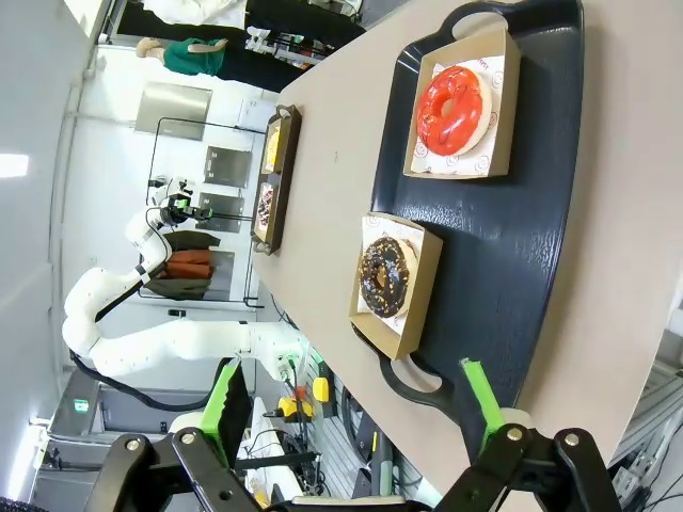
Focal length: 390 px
Ranking the spot at (155,457) and the dark donut near (386,275) by distance from the camera, which comes out farther?
A. the dark donut near (386,275) B. the spot at (155,457)
-> A
Range to the spot at (267,415)?
A. 0.727 metres B. 0.488 metres C. 1.084 metres
-> C
Can you see whether the spot at (490,235) or the spot at (286,334) is farther from the camera?
A. the spot at (286,334) B. the spot at (490,235)
-> A
Looking at this photo, what's the depth of the spot at (183,347)?
A. 1.001 metres B. 0.640 metres C. 0.409 metres
-> A
